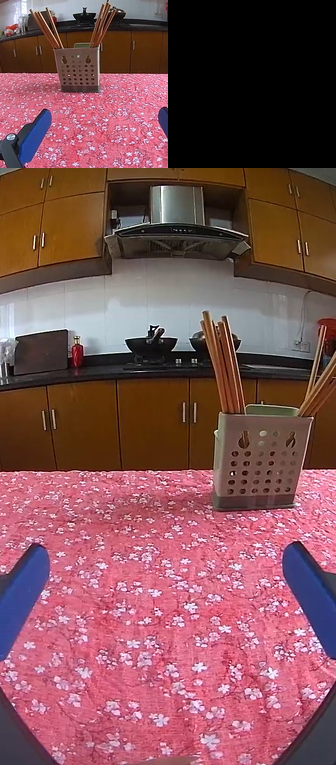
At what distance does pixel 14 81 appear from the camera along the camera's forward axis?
0.520 m

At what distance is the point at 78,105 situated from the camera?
1.163 feet

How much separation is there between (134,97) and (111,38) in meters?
1.181

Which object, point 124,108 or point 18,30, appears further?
point 18,30

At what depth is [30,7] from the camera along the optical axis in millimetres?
1808

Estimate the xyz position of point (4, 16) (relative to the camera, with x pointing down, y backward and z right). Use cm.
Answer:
(-122.2, -190.9, -163.7)

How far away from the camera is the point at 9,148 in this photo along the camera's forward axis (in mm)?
64

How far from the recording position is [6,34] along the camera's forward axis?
183.2 centimetres

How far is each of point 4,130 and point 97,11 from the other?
1.959 metres

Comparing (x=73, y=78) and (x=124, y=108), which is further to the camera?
(x=73, y=78)

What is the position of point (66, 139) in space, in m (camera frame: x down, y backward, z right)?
(0.116, -0.250, -0.039)

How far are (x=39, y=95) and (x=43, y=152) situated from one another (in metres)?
0.227

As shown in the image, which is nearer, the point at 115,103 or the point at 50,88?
the point at 115,103

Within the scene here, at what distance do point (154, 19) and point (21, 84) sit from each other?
82.61 inches

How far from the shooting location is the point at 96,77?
0.383m

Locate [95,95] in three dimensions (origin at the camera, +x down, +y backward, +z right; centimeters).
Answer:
(3.5, -39.5, 3.4)

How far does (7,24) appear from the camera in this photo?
6.451 feet

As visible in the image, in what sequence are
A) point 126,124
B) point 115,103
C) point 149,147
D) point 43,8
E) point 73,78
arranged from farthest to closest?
point 43,8 > point 73,78 > point 115,103 > point 126,124 > point 149,147

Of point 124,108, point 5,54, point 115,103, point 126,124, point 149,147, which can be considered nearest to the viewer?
point 149,147

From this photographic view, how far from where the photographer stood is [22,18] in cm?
179.3

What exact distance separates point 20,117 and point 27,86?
0.582ft

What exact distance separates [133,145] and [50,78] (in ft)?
1.325

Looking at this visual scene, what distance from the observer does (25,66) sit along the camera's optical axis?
1.673 meters
